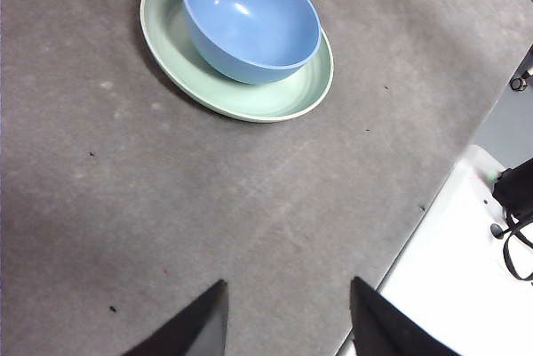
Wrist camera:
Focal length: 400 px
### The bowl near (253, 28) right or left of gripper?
Left.

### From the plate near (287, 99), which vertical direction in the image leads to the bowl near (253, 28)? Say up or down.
Up.

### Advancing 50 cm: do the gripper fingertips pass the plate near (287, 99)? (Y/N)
Y.

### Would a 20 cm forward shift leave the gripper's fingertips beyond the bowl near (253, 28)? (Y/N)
N.

